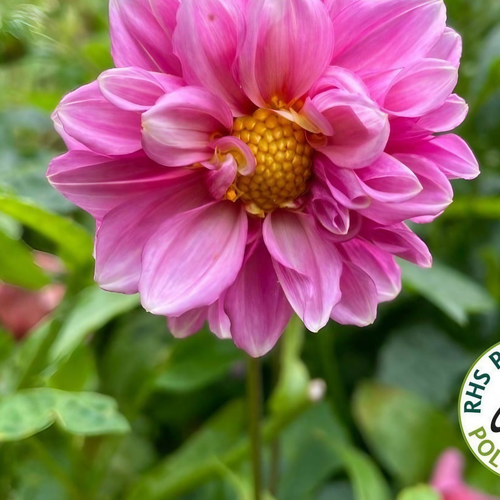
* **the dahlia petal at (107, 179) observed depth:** 20 centimetres
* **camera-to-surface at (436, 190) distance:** 19 centimetres
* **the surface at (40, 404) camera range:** 24 centimetres
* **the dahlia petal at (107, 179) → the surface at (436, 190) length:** 6 centimetres
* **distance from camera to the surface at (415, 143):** 20 centimetres
